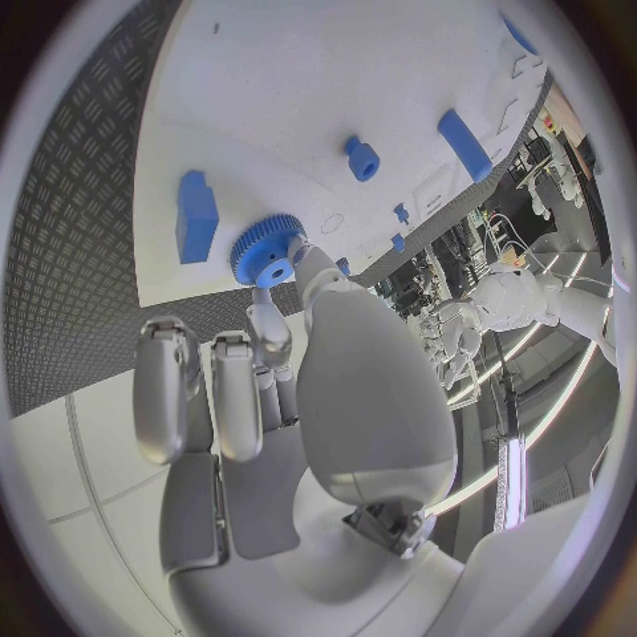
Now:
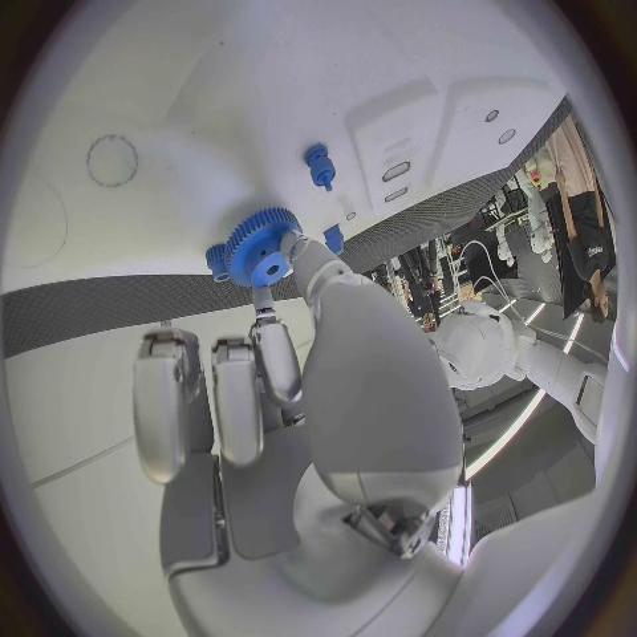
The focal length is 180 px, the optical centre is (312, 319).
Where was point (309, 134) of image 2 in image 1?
[398, 201]
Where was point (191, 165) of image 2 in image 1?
[354, 222]
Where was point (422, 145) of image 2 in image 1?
[446, 183]
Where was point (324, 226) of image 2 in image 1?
[393, 235]
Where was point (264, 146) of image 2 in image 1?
[381, 210]
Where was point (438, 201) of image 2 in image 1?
[461, 196]
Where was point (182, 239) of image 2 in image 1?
[329, 256]
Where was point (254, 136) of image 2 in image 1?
[379, 208]
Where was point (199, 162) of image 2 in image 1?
[357, 221]
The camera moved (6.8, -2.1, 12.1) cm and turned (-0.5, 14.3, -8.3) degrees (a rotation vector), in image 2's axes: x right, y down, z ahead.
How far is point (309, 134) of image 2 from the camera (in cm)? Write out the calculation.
In image 1: (398, 201)
Lens distortion: too large to triangulate
Depth: about 7.6 cm
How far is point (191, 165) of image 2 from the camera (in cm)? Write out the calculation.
In image 1: (354, 222)
Lens distortion: too large to triangulate
Depth: about 6.2 cm
